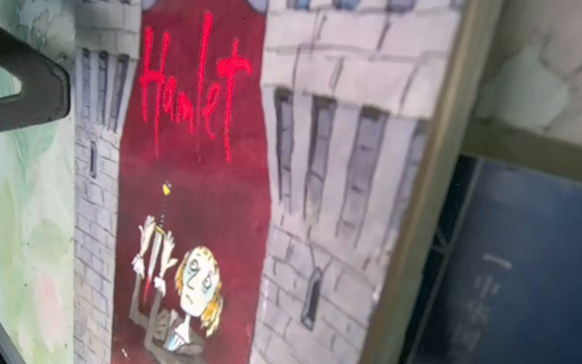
<question>Which is farther out, the spot at 9,60 or the spot at 42,240?</question>
<answer>The spot at 42,240.</answer>
<question>Guess how far the spot at 482,215 is from the lens. (Unit: millimeters)</question>
<answer>73 mm.</answer>
<question>If I'm looking through this camera, how far away is the spot at 156,256? (Unit: millimeters)</question>
<answer>122 mm.</answer>
